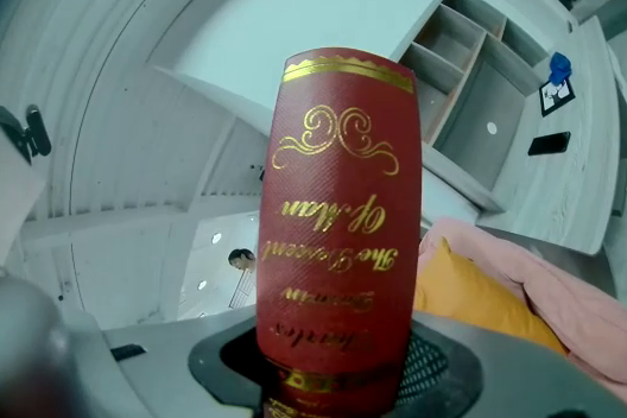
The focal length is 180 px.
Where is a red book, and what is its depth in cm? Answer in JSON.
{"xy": [340, 222], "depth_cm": 5.8}
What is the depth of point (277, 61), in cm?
58.7
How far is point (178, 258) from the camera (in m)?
1.890
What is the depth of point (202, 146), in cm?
159.8
